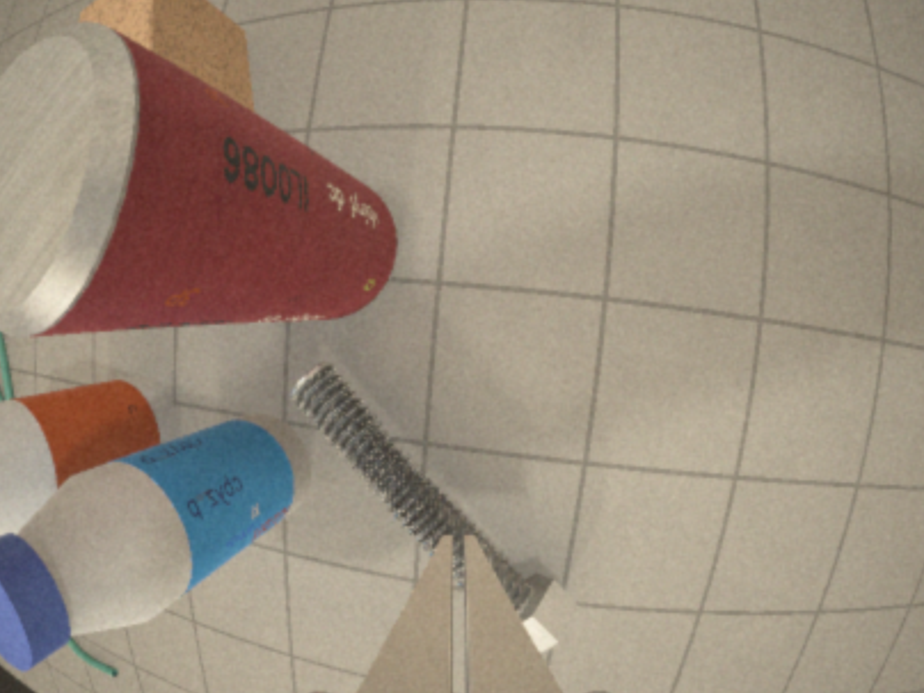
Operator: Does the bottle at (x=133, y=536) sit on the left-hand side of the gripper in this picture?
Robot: Yes
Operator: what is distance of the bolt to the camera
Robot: Approximately 17 cm
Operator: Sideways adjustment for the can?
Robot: Left: 4 cm
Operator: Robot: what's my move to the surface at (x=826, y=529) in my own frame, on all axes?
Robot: Right: 15 cm, down: 3 cm, forward: 4 cm
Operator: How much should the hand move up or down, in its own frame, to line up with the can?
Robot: Up: 8 cm
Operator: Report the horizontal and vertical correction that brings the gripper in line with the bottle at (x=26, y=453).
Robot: Left: 14 cm, up: 2 cm
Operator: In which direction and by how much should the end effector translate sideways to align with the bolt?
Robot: Left: 1 cm
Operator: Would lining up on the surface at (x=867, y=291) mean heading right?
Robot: Yes
